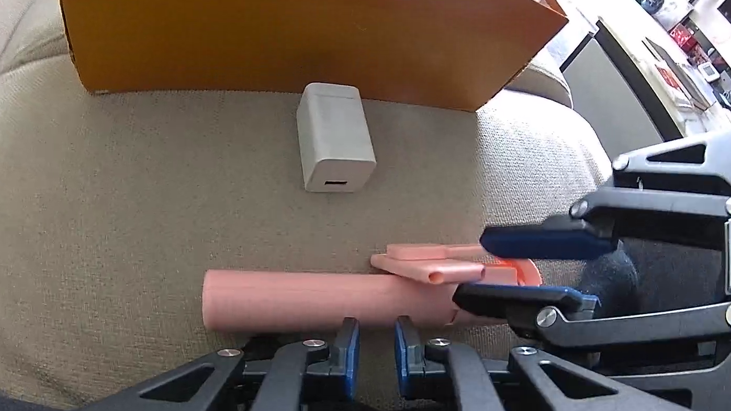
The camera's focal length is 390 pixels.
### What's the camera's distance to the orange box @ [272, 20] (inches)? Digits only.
7.0

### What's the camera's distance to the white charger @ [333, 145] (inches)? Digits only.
7.9

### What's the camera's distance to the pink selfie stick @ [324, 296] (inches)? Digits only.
6.4

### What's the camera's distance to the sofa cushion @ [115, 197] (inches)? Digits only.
6.7

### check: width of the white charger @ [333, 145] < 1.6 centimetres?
Nope

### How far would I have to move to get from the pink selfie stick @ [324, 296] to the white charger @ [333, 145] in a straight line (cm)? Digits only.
8.3

